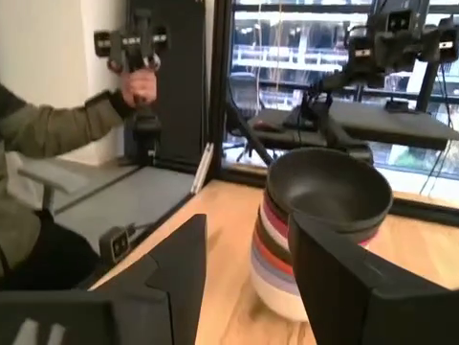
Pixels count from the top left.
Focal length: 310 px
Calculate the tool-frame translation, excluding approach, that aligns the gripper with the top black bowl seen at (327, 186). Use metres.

0.137 to the right, 0.116 down

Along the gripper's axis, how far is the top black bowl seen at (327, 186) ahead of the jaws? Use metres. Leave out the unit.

0.309

